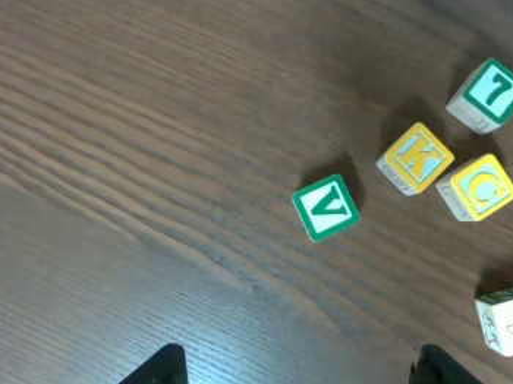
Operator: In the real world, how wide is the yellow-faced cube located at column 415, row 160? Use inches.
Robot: 1.3 inches
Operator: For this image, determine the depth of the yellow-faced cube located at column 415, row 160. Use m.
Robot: 0.271 metres
